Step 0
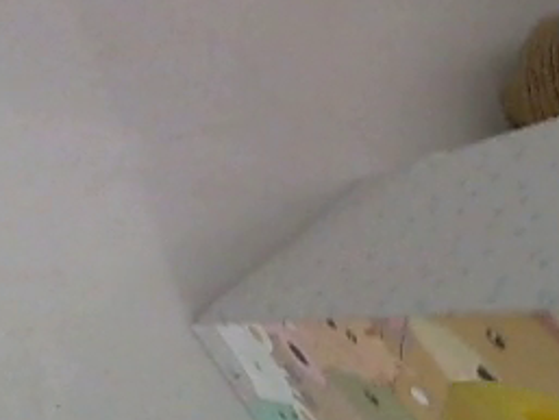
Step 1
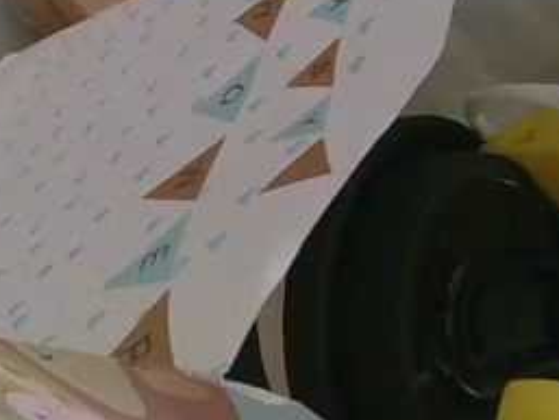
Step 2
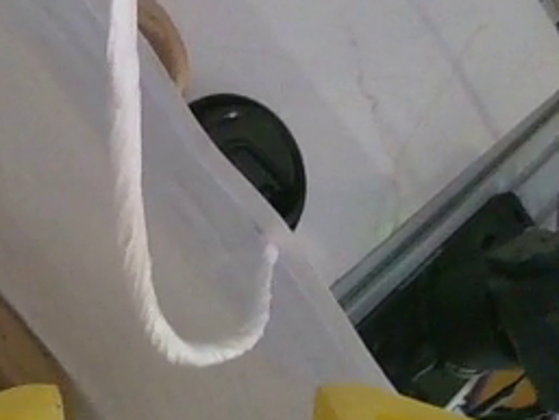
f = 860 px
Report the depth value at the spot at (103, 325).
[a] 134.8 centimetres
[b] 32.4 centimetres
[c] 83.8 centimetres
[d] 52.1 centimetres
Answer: [b] 32.4 centimetres
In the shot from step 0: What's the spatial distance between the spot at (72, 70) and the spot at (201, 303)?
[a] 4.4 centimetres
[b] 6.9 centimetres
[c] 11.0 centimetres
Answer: [c] 11.0 centimetres
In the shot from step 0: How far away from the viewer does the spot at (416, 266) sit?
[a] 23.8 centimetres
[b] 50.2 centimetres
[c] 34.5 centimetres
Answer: [a] 23.8 centimetres
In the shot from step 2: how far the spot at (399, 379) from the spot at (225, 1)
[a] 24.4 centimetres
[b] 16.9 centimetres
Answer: [a] 24.4 centimetres
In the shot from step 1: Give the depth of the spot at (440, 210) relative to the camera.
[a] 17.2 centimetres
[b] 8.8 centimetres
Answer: [a] 17.2 centimetres
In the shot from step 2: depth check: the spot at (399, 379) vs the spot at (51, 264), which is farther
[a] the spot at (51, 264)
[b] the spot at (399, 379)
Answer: [b] the spot at (399, 379)
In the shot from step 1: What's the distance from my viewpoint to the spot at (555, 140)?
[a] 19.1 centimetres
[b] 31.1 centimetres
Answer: [a] 19.1 centimetres
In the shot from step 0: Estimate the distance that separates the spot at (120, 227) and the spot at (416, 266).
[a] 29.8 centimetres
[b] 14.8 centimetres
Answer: [b] 14.8 centimetres
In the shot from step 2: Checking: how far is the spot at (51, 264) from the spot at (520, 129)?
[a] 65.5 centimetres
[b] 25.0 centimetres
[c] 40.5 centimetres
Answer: [c] 40.5 centimetres
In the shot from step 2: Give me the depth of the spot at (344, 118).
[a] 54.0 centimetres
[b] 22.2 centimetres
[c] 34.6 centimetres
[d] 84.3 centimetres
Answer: [a] 54.0 centimetres
